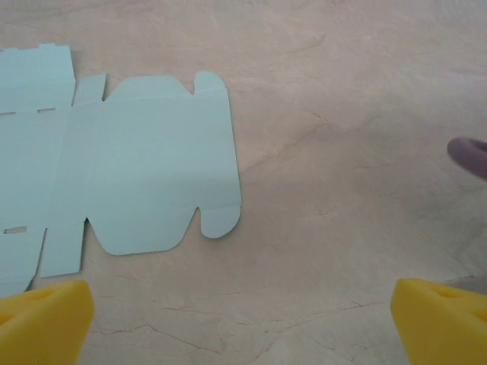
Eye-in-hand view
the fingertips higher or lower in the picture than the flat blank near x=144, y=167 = Lower
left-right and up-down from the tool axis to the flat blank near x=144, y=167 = Left 3.7 inches, then down 1.7 inches
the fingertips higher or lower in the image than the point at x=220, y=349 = Higher
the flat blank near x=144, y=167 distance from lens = 11.6 inches
